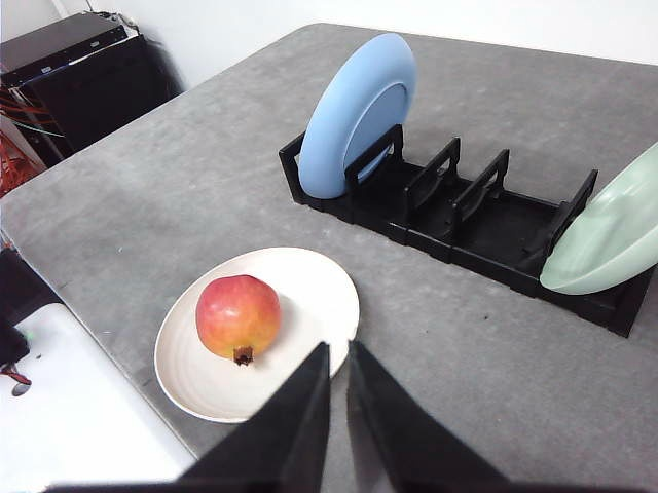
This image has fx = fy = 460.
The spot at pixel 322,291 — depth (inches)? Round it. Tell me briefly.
The depth of the spot at pixel 322,291 is 19 in.

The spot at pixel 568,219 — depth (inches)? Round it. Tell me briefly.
The depth of the spot at pixel 568,219 is 18 in.

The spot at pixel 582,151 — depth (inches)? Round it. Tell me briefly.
The depth of the spot at pixel 582,151 is 23 in.

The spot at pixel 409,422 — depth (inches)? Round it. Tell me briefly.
The depth of the spot at pixel 409,422 is 3 in.

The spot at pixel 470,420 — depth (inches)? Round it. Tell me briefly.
The depth of the spot at pixel 470,420 is 14 in.

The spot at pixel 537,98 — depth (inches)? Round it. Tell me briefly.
The depth of the spot at pixel 537,98 is 27 in.

